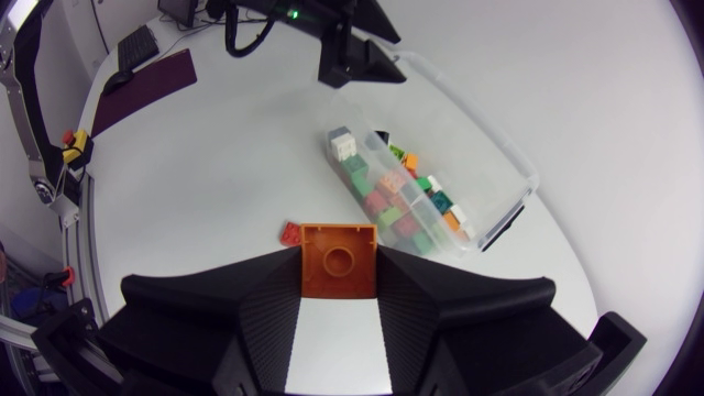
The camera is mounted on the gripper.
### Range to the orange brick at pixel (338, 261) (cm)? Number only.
9.8

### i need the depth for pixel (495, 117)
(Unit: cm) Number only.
51.2

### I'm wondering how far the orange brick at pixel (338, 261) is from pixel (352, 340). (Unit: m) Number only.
0.259

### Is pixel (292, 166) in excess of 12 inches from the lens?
Yes.

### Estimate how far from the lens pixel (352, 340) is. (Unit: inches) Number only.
11.3

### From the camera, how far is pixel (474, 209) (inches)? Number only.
14.1

